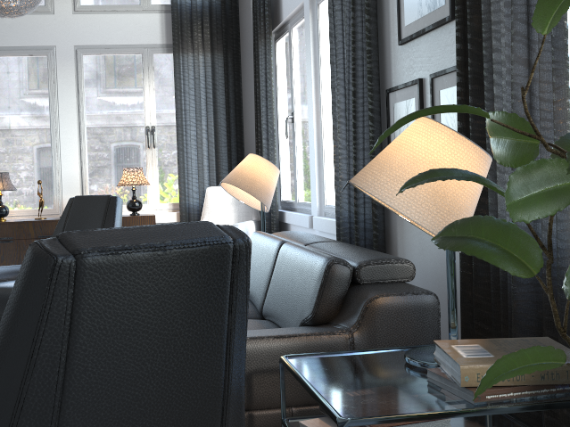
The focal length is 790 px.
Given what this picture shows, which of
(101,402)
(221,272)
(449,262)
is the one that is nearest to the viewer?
(101,402)

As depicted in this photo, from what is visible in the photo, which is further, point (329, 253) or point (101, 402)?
point (329, 253)

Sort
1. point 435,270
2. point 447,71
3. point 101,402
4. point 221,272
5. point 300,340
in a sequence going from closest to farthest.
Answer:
point 101,402 < point 221,272 < point 300,340 < point 447,71 < point 435,270

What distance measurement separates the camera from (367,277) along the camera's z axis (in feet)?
8.23

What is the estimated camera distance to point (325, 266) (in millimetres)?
2512

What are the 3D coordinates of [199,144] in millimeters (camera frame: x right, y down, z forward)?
(-742, -594, 6793)

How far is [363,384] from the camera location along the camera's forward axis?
5.98 feet

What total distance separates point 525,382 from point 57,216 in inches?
221

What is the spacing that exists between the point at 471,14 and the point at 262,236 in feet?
4.62

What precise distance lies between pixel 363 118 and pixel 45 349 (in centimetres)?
303

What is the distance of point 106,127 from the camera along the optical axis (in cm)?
680

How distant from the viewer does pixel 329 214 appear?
5191mm

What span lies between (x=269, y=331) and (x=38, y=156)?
483 cm

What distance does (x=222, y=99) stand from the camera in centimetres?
685

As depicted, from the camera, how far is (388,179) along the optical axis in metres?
1.88

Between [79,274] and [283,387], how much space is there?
110cm

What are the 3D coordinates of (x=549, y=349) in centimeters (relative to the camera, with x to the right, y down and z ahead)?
(38, 20, 117)

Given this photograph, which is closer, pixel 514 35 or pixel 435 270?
pixel 514 35

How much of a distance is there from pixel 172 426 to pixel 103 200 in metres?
3.44

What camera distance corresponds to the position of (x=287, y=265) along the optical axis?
9.74 feet

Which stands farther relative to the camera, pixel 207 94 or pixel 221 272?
pixel 207 94

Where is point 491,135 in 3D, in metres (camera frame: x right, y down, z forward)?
(0.32, -0.12, 1.24)

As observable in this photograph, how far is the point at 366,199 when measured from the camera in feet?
13.1
